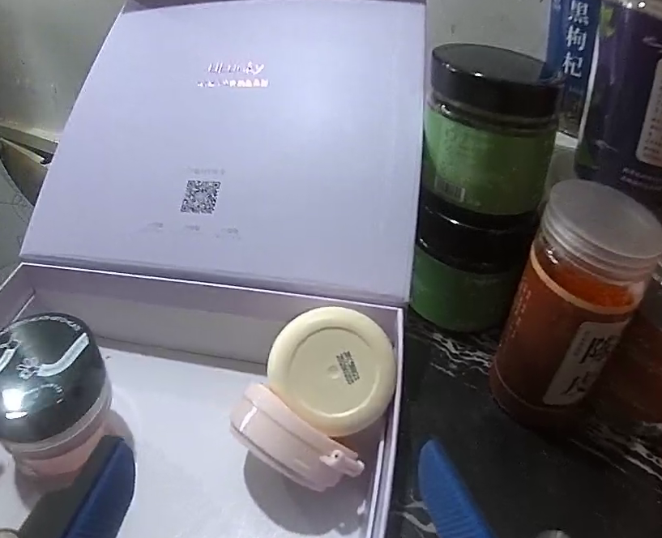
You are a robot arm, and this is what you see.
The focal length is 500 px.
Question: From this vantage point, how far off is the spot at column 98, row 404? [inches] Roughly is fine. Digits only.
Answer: 8

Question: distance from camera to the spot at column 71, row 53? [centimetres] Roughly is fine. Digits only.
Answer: 64

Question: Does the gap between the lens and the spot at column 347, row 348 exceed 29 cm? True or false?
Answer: False.

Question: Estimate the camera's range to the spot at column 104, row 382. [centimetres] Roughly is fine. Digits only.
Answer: 20

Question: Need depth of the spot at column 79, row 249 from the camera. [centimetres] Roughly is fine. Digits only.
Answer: 26

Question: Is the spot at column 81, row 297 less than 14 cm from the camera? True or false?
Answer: False.

